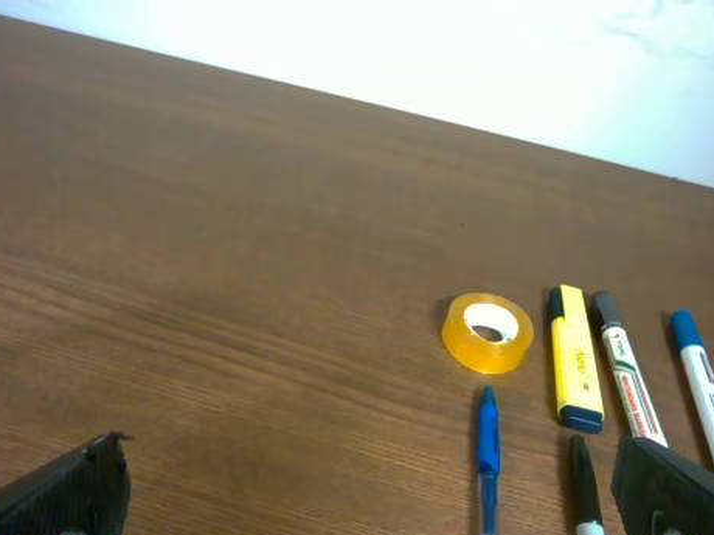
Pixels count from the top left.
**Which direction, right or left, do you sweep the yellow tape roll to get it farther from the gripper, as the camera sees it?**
Right.

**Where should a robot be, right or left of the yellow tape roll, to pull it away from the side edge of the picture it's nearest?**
Left.

